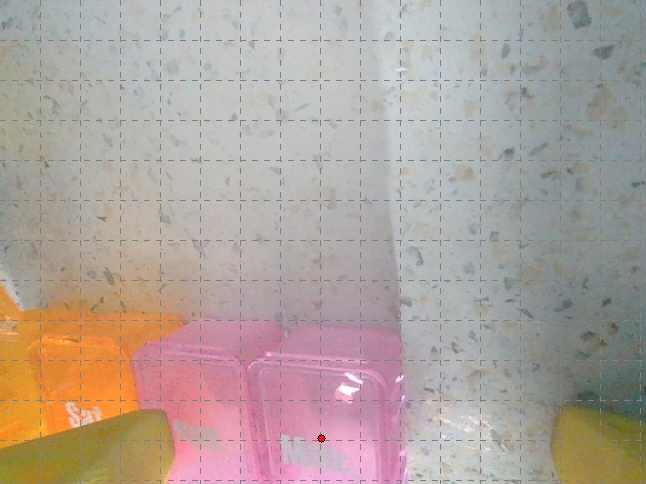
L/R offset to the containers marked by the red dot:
Left by 0.3 in.
